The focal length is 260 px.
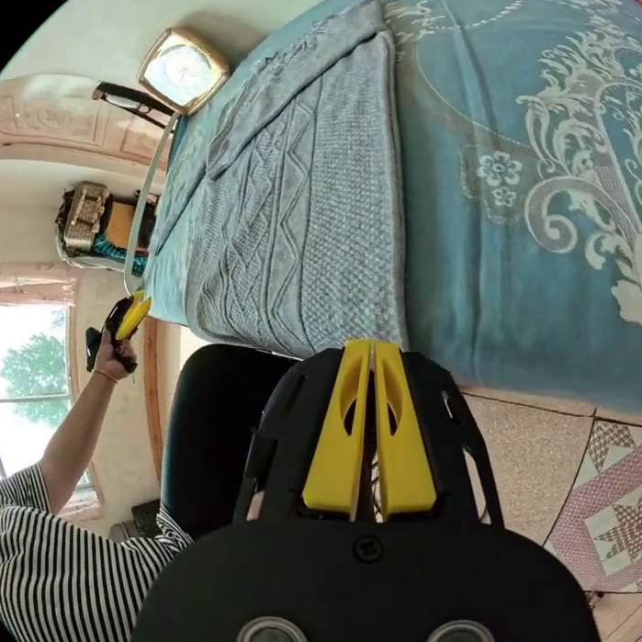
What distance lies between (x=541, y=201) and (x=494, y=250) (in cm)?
5.7

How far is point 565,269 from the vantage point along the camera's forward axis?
4.74 inches

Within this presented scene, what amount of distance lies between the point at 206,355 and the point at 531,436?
2.582ft

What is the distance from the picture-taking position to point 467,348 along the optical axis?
168mm

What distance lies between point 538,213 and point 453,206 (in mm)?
69

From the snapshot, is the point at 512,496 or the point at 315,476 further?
the point at 512,496

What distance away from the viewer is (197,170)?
2.207 ft

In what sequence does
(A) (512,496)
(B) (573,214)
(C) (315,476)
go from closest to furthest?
1. (C) (315,476)
2. (B) (573,214)
3. (A) (512,496)

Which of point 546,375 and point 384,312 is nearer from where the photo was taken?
point 546,375

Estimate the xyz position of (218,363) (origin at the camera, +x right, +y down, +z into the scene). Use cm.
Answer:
(-17.9, 6.9, 42.7)

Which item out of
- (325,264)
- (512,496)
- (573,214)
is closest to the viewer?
(573,214)

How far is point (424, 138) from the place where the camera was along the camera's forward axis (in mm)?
208

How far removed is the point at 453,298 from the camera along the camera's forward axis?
0.575ft

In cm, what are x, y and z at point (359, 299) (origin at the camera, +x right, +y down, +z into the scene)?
(3.3, -1.9, 22.2)

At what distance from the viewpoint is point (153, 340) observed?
281.4cm

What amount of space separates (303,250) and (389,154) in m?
0.136

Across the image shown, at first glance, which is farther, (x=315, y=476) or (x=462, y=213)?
(x=462, y=213)

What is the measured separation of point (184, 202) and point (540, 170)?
33.62 inches

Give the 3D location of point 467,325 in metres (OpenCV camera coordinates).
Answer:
(0.107, 0.002, 0.167)

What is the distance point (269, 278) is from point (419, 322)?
20.2cm

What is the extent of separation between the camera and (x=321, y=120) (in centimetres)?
31.0

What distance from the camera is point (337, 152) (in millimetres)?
276

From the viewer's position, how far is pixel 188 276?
1.793ft
